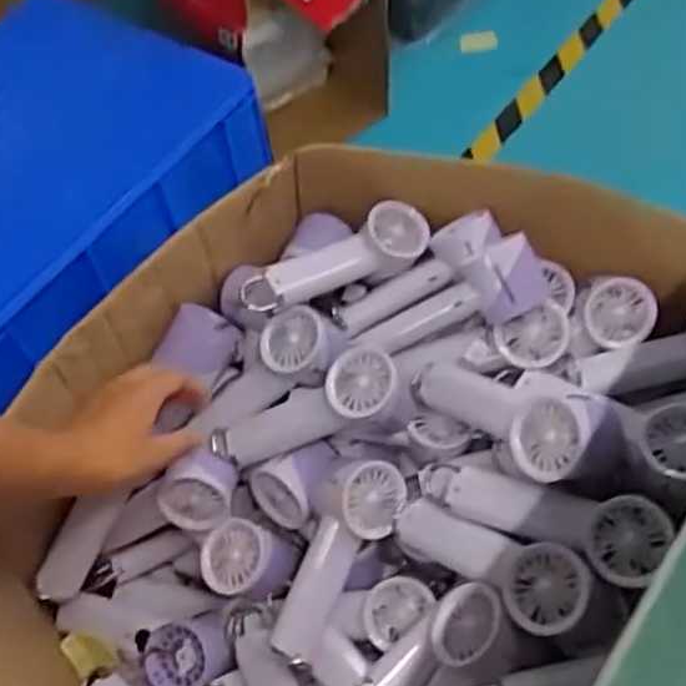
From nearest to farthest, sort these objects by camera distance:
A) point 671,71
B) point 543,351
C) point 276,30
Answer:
point 543,351
point 276,30
point 671,71

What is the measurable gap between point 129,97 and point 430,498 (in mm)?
681

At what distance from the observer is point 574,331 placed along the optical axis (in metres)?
0.738

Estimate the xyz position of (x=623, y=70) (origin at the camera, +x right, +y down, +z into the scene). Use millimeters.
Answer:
(588, -572, 1719)

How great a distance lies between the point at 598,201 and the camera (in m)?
0.708

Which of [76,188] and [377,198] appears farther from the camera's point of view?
[76,188]

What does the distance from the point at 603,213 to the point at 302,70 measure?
2.585 ft

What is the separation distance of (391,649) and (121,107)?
0.746 m

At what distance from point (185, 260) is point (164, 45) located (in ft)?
1.641

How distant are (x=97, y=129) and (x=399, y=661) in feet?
2.422

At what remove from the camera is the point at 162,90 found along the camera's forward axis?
106.3 centimetres

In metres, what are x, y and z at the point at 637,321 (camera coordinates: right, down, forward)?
(0.257, -0.019, 0.721)

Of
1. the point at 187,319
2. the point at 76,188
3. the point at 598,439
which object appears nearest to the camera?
the point at 598,439

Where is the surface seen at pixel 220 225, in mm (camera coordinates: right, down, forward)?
(-111, -107, 752)

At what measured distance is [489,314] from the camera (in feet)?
2.308

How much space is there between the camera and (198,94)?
104.2 cm

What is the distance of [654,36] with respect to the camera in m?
1.655

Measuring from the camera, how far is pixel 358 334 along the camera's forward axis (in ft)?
2.519

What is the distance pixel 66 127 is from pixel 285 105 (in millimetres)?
468

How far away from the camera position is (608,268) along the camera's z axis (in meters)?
0.750

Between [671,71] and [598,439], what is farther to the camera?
[671,71]

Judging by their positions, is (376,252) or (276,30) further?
(276,30)

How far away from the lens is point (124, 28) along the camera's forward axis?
1.136m
